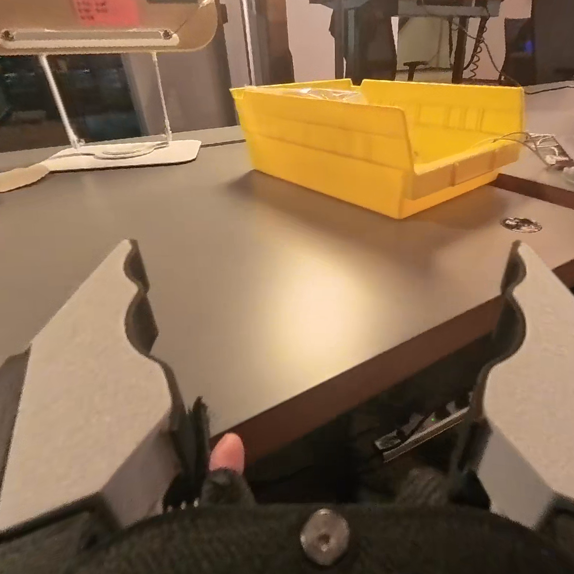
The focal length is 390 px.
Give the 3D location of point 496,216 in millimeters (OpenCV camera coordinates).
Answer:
(206, -69, 355)

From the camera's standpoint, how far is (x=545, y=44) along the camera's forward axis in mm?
1710

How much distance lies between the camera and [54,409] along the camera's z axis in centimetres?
7.7

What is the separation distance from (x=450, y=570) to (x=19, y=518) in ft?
0.193

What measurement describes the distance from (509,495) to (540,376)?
2.3 cm

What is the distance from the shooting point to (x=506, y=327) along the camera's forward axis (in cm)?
9.3

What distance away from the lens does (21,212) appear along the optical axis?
0.447 metres

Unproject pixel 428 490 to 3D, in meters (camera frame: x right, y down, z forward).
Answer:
(0.022, 0.031, 0.059)

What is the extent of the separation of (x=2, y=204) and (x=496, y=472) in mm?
552

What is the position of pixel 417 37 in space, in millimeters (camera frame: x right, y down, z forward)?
(1084, -2036, 2985)

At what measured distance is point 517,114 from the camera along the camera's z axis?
40.3 centimetres

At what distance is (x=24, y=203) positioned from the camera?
1.559 feet

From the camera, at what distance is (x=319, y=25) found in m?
3.885

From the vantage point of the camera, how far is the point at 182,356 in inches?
8.85

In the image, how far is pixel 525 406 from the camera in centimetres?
6.8
